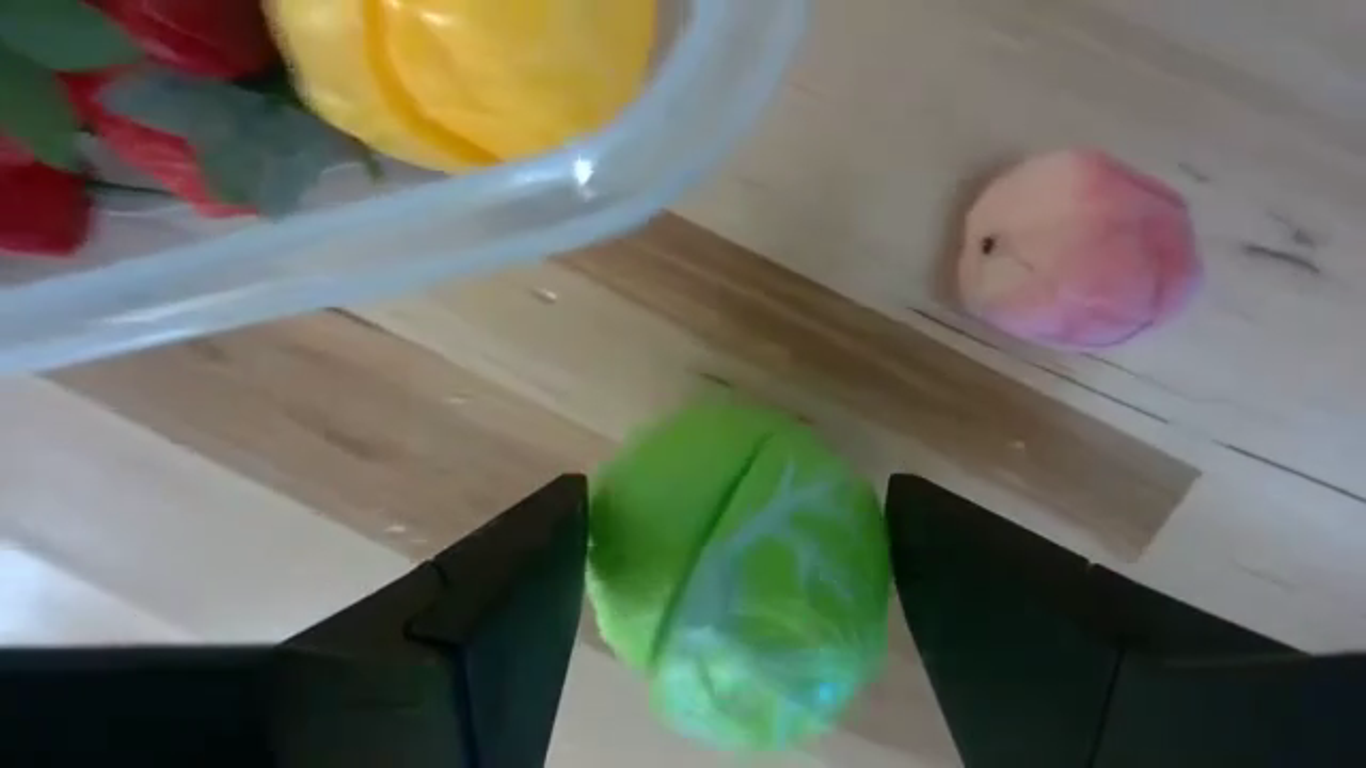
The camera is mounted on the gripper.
If this photo were rotated 360 degrees, which side would the pink toy @ [1076, 244] be on, left or right?
=> right
A hand sweeping in sideways from the right side of the frame would come level with which one first, the pink toy @ [1076, 244] or the green leafy toy @ [735, 577]?
=> the pink toy
